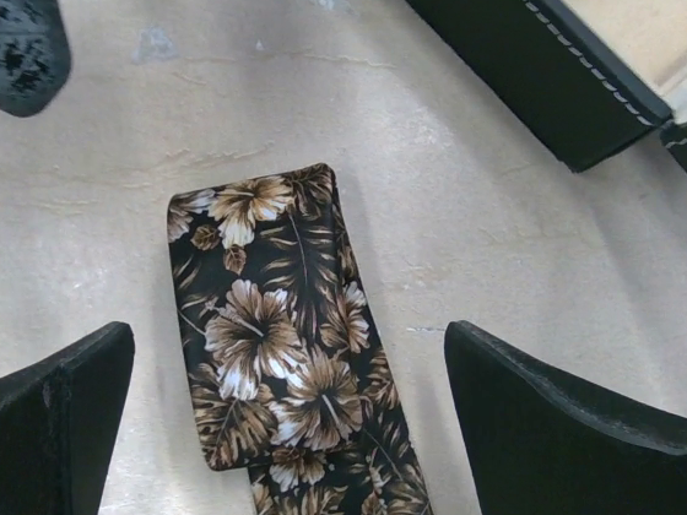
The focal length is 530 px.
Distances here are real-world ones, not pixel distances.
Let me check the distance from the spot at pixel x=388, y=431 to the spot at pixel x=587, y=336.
8.2 centimetres
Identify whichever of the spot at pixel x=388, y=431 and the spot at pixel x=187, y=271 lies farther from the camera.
the spot at pixel x=388, y=431
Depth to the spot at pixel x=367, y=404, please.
18.4 centimetres
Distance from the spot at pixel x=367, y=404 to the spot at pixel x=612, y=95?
12.4 centimetres
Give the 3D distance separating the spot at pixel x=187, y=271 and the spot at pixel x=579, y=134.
14.2 centimetres
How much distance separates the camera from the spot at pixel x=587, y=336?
20.2 centimetres
